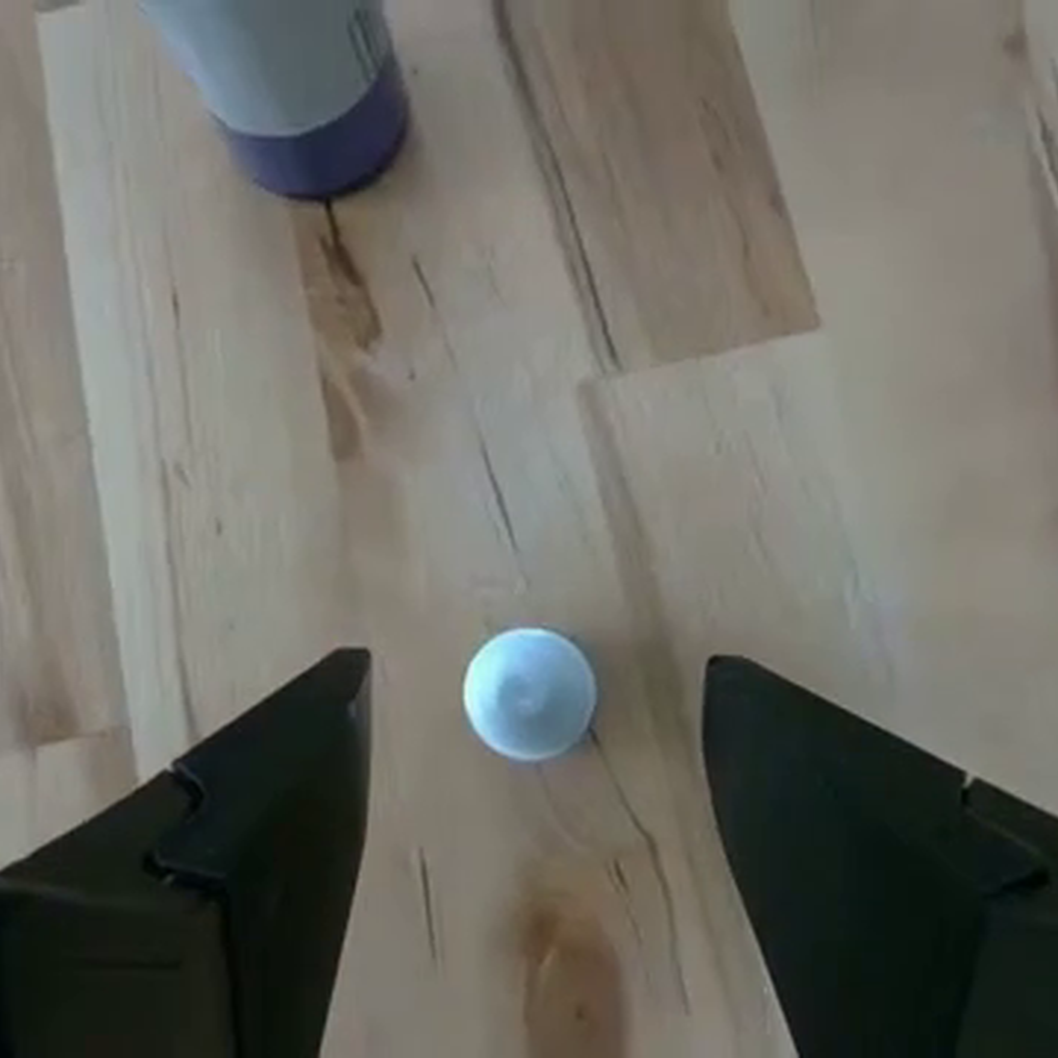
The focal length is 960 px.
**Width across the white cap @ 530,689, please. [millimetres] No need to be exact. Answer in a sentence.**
In reality, the white cap @ 530,689 is 17 millimetres wide.

